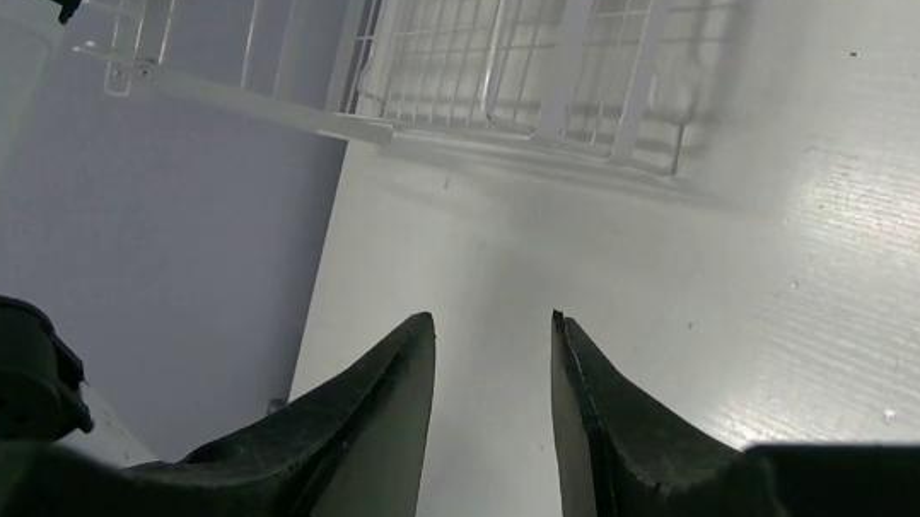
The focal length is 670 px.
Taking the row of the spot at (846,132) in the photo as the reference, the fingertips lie below it.
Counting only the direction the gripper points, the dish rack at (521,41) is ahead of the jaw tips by 38 cm.
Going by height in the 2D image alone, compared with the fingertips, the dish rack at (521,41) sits higher.
